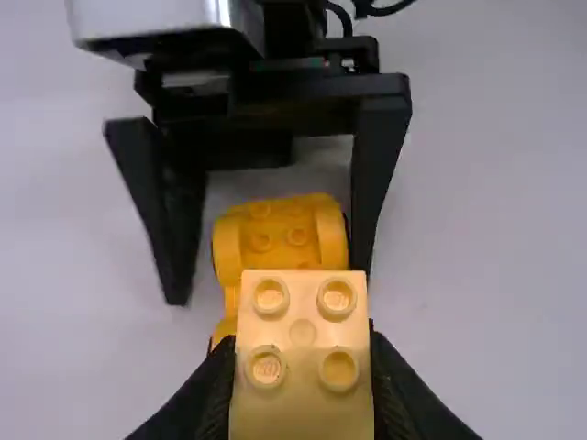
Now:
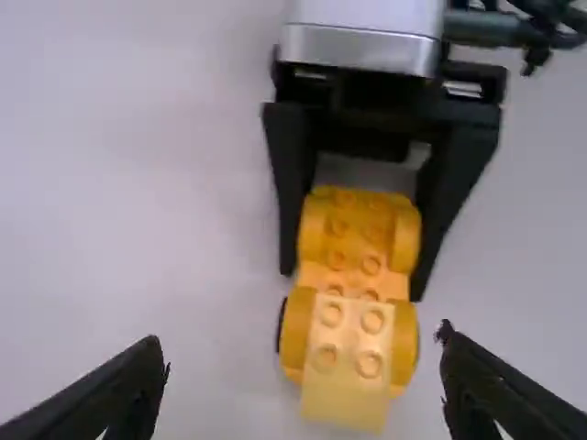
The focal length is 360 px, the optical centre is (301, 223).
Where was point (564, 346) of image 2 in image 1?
[548, 331]
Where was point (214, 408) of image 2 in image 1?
out of view
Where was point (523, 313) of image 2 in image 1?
[496, 304]
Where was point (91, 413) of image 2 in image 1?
on the gripper
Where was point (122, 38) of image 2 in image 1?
[22, 106]
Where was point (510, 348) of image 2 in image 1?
[492, 348]
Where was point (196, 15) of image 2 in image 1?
[101, 70]
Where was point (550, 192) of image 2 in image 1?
[492, 172]
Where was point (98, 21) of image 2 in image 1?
out of view
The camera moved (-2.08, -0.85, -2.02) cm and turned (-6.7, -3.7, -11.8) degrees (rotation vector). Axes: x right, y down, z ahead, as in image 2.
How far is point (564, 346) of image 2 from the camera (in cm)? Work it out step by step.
In image 1: (548, 331)
Lens distortion: small
Corrected for the turn = (548, 331) rotated by (6.7, 3.7, 11.8) degrees = (550, 341)
Shift in x = 550 − 564 = -14 px
Pixels from centre = 550 − 301 = 249 px
Depth = (focal length × move right − pixels from centre × move ahead) / shift = (360 × (-2.08) − 249 × (-2.02)) / (-14) = (-748.8 − (-502.98)) / (-14) = -245.82 / (-14) = 17.6 cm
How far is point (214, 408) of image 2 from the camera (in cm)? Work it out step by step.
In image 1: out of view, so can't triangulate
Estimated depth ≈ 16.5 cm
